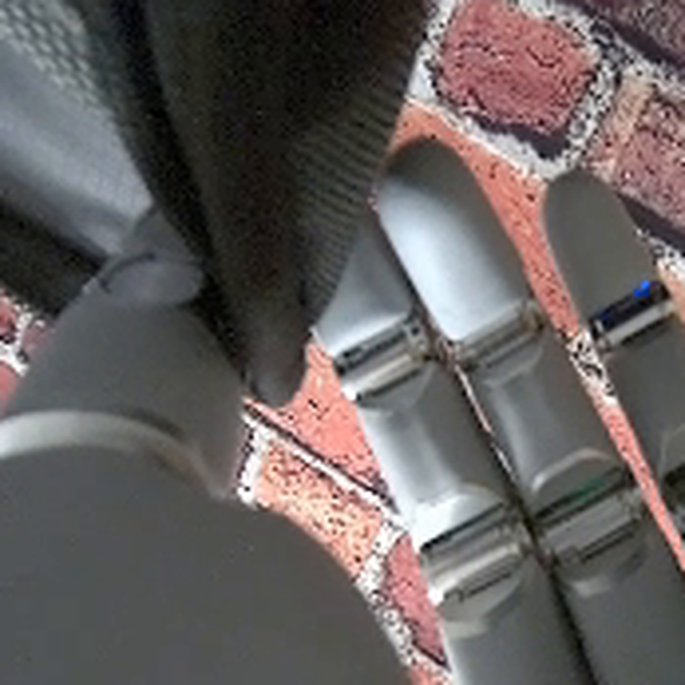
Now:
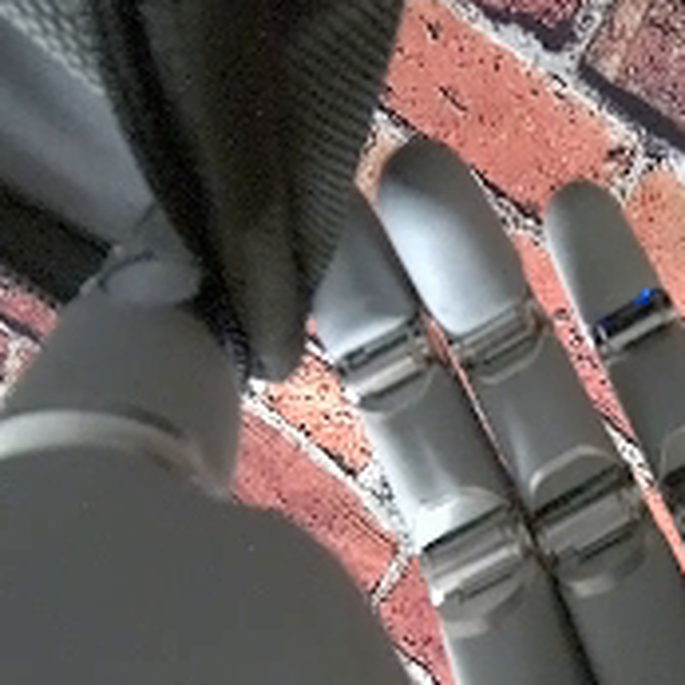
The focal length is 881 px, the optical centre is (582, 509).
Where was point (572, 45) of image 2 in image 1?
[567, 152]
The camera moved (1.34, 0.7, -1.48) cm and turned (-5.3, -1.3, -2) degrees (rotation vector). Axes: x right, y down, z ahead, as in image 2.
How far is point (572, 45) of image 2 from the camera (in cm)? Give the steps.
Match in image 1: (567, 152)
Lens distortion: small, but non-square pixels can throw off triangulation
Estimated depth ≈ 45.7 cm
